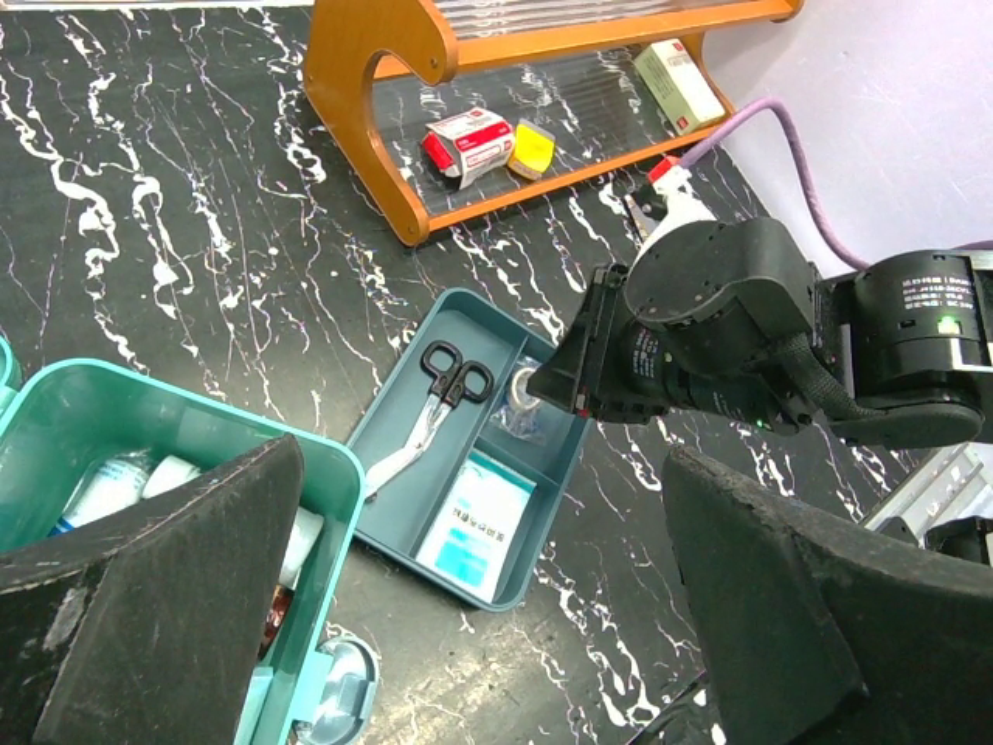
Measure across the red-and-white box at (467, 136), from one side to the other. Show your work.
Real size ~ 6.0 cm
Edges: (455, 115), (487, 172)
Apparent size = sqrt((487 - 455)**2 + (172 - 115)**2) = 65 px
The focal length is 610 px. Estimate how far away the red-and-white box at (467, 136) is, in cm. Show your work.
Distance from the camera = focal length * real size / apparent size = 610 * 6.0 / 65 = 56.3 cm
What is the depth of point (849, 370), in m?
0.28
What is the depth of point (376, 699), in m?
0.38
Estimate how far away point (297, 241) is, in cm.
48.3
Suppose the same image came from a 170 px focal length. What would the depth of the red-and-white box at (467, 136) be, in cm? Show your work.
Distance from the camera = focal length * real size / apparent size = 170 * 6.0 / 65 = 15.7 cm
